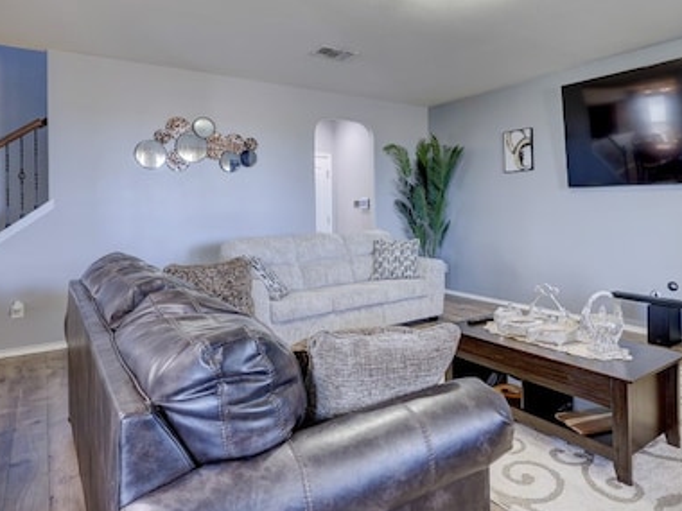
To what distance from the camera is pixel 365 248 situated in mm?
4906

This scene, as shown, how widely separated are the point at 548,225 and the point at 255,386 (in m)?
4.60

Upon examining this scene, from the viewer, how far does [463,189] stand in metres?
5.94

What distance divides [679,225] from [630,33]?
1.66m

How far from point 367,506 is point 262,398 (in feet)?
1.14

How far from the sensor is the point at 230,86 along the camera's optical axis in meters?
4.96

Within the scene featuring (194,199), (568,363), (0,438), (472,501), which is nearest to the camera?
(472,501)

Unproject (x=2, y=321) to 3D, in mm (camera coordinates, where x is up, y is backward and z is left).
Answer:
(-499, -4149, 2673)

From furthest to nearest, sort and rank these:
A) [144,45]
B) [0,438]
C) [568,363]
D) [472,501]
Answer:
[144,45]
[0,438]
[568,363]
[472,501]

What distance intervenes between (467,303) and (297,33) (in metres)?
3.54

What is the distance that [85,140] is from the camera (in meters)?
4.33

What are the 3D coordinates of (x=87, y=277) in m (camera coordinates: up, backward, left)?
(-0.09, -2.44, 1.20)

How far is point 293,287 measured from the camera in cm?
437

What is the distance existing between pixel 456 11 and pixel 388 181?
3089mm

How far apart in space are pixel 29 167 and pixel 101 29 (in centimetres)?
181

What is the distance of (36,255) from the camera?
4213 millimetres

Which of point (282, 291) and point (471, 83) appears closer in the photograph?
point (282, 291)

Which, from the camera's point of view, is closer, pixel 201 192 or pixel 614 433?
pixel 614 433

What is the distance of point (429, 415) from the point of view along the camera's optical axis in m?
1.28

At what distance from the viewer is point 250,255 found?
4238mm

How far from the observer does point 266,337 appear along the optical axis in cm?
115

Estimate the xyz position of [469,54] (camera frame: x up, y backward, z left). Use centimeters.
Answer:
(183, -411, -117)

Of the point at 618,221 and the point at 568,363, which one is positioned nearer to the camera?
the point at 568,363
